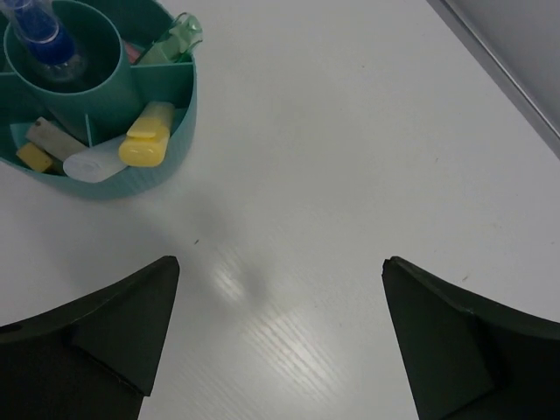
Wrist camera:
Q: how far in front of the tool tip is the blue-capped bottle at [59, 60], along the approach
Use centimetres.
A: 10.1 centimetres
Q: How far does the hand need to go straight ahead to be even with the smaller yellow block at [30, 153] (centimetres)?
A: 11.1 centimetres
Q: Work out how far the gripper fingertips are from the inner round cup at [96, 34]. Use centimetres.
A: 18.6 centimetres
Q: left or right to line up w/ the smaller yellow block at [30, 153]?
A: left
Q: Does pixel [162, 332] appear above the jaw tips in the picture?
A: no
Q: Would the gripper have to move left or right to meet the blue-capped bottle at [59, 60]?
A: left
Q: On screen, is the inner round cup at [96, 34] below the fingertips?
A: no
